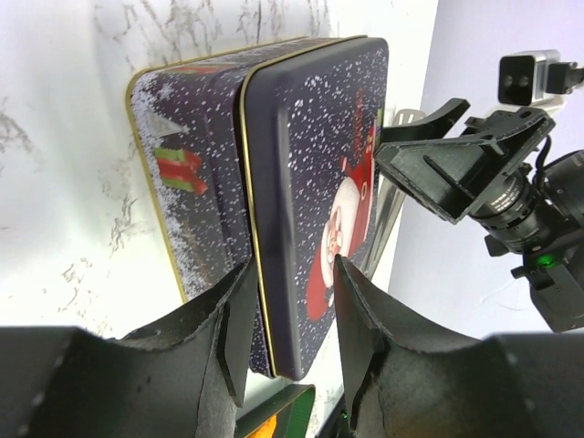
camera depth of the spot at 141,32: 14.8 cm
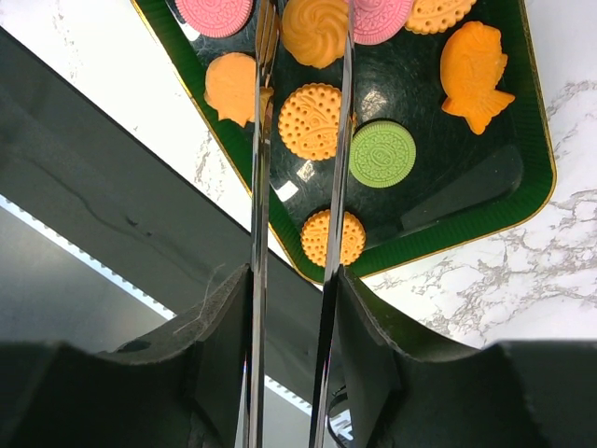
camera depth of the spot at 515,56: 19.9 cm
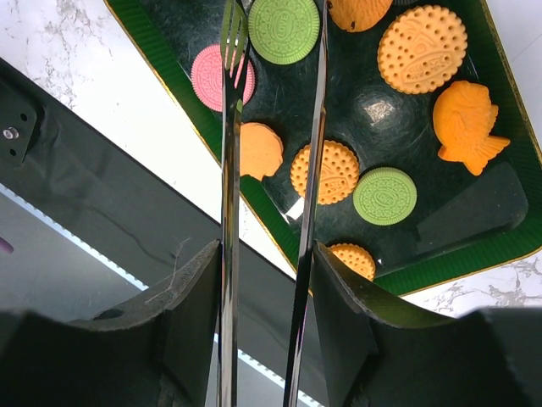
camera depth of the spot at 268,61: 22.1 cm
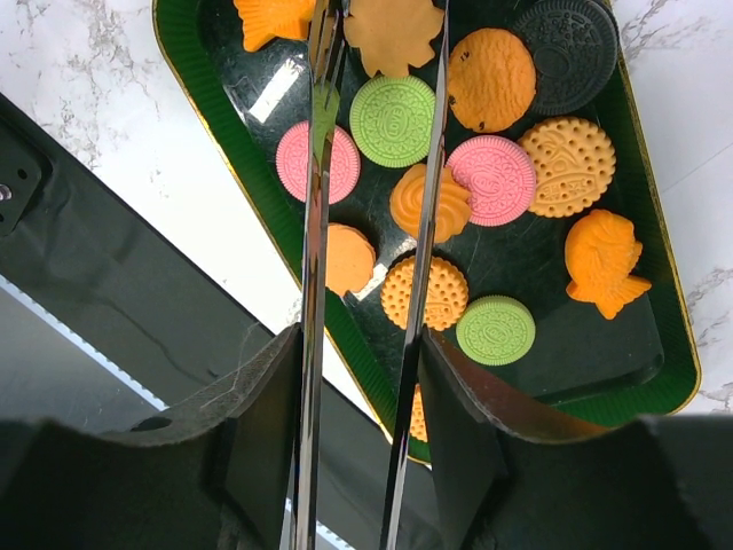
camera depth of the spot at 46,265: 30.4 cm
